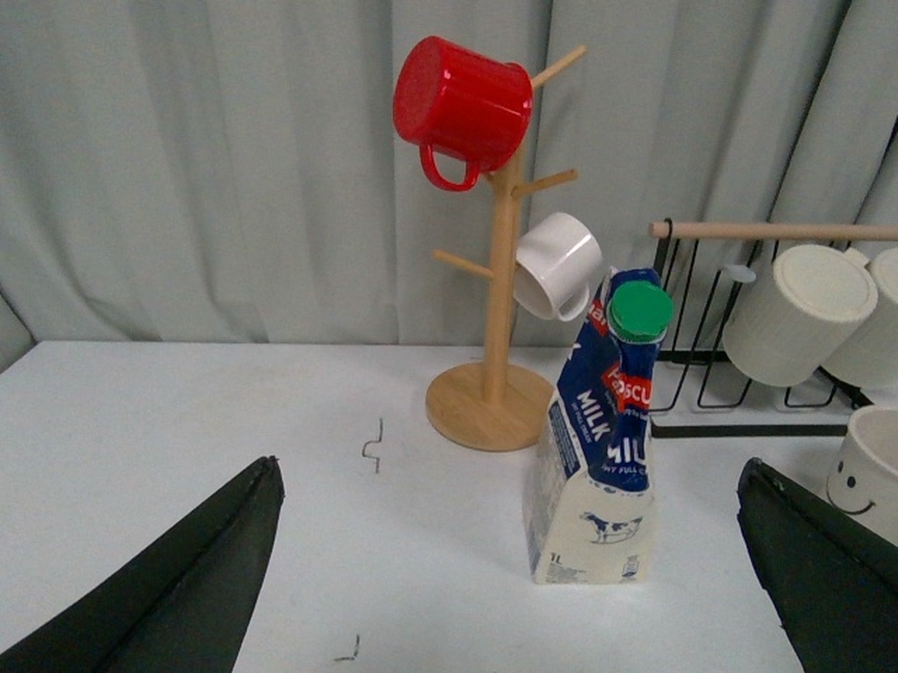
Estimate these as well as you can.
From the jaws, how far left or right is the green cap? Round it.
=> Right: 9 cm
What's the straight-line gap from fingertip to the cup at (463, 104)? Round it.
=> About 31 cm
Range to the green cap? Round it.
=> About 28 cm
